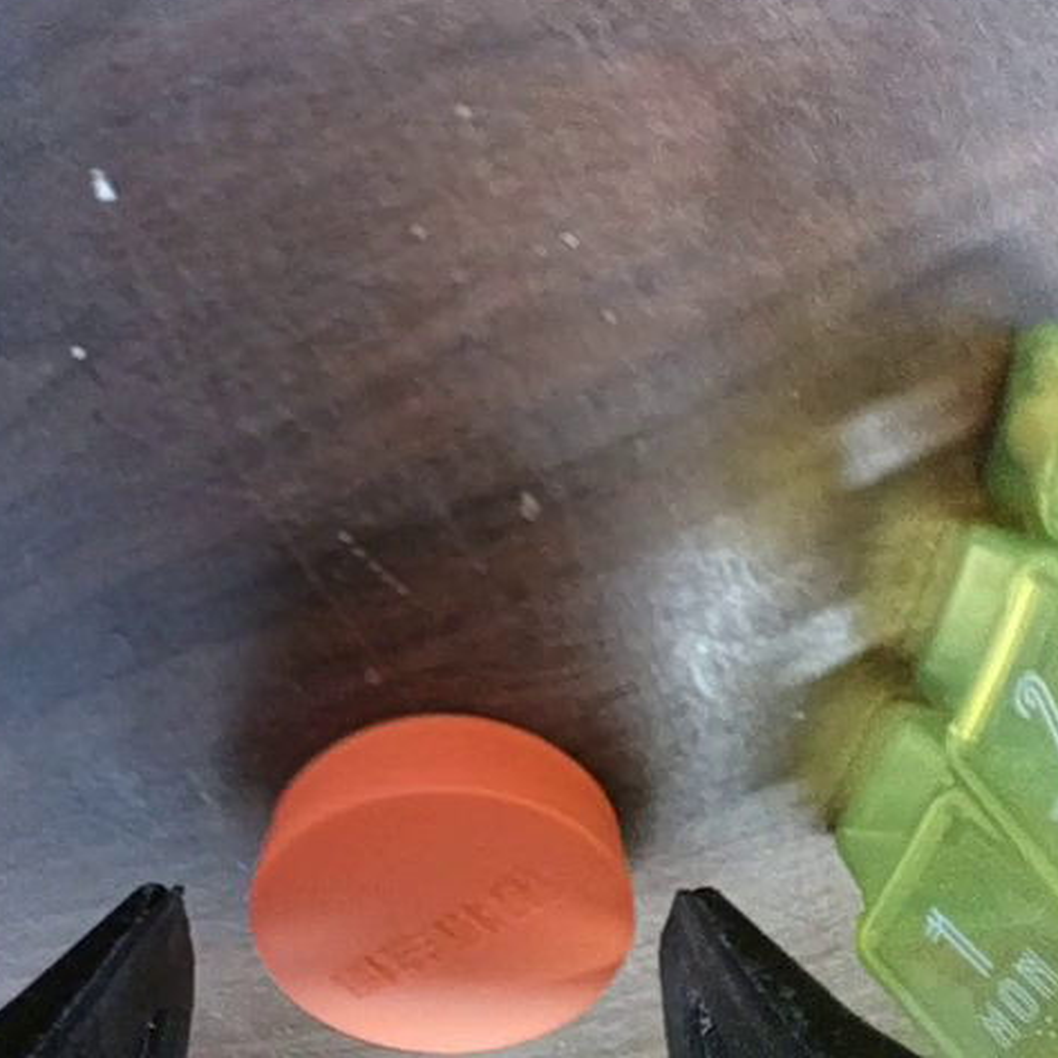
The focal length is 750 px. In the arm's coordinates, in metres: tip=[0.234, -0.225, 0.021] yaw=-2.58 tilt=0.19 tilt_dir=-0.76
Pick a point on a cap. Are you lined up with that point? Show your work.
Cap: pixel (441, 891)
Spot straight below the gripper: (428, 933)
Gap right in the image ≈ 0.002 m
Gap up in the image ≈ 0.012 m
Image right, in the arm's axes = (cos(yaw), sin(yaw)) = (cos(-2.58), sin(-2.58)) = (-0.846, -0.533)
Image up, in the arm's axes = (-sin(yaw), cos(yaw)) = (0.533, -0.846)
Move = gap right × image right + gap up × image up = 0.002 × (-0.846, -0.533) + 0.012 × (0.533, -0.846) = (0.005, -0.011) m
New position = tip + move = (0.234, -0.225) + (0.005, -0.011) = (0.239, -0.236) m
Distance to move = √(0.005² + (-0.011)²) = 0.012 m
Lined up (within 0.02 m)? 0.012 < 0.02, so yes
